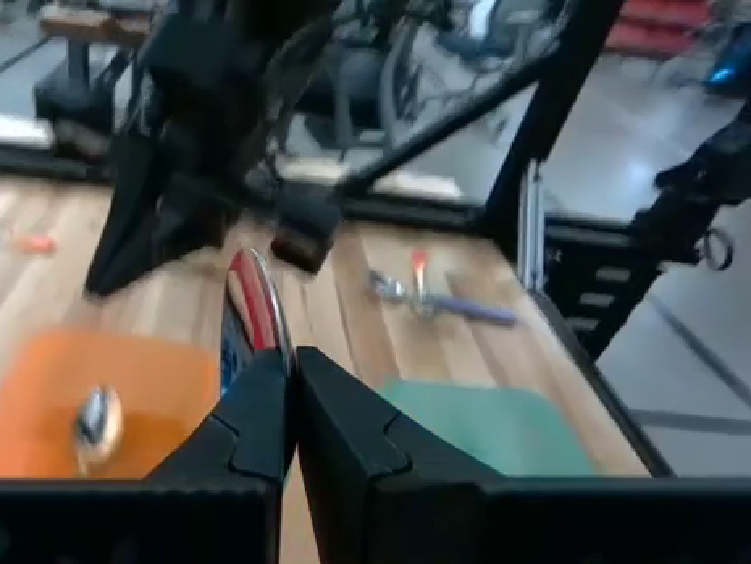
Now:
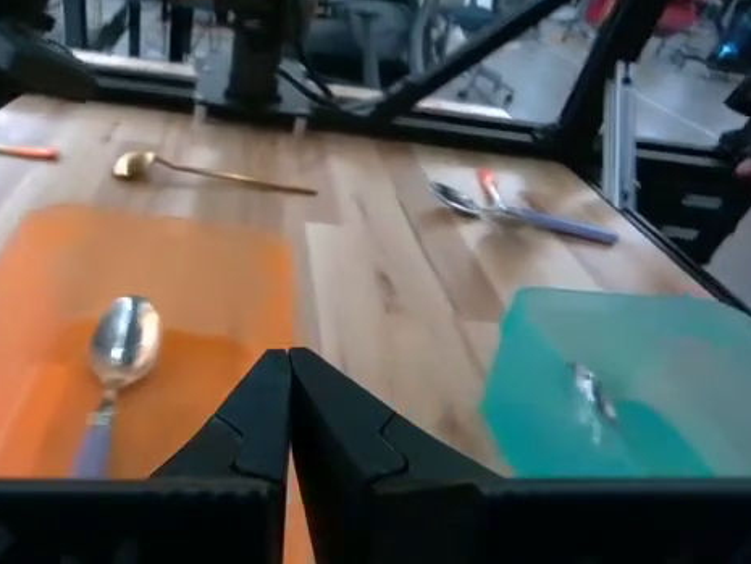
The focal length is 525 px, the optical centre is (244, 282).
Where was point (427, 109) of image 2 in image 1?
[379, 189]
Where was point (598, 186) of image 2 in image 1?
[515, 265]
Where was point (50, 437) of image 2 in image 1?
hidden
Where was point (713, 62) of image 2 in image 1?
[709, 86]
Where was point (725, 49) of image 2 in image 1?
[719, 73]
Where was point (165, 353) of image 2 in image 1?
[125, 434]
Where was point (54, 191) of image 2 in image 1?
[47, 286]
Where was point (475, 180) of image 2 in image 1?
[408, 261]
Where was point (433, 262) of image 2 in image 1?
[352, 348]
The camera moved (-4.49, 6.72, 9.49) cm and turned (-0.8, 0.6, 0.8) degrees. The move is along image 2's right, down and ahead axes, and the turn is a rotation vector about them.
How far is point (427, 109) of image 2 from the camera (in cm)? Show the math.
Same point in image 1: (379, 189)
Lens distortion: small
With the camera's turn undone = (379, 189) rotated by (0.8, -0.6, -0.8) degrees = (372, 180)
Parallax in y = 180 - 109 = 71 px
Pixels from centre = 180 - 282 = -102 px
Depth = (focal length · move down - pixels from centre · move ahead) / parallax = (525 · 6.72 - (-102) · 9.49) / 71 = (3528 - (-967.98)) / 71 = 4495.98 / 71 = 63.3 cm
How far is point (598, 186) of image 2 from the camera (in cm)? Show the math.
Same point in image 1: (515, 265)
Lens distortion: small
With the camera's turn undone = (515, 265) rotated by (0.8, -0.6, -0.8) degrees = (508, 254)
Parallax in x = 508 - 598 = -90 px
Pixels from centre = 508 - 244 = 264 px
Depth = (focal length · move right - pixels from centre · move ahead) / parallax = (525 · (-4.49) - 264 · 9.49) / (-90) = (-2357.25 - 2505.36) / (-90) = -4862.61 / (-90) = 54.0 cm
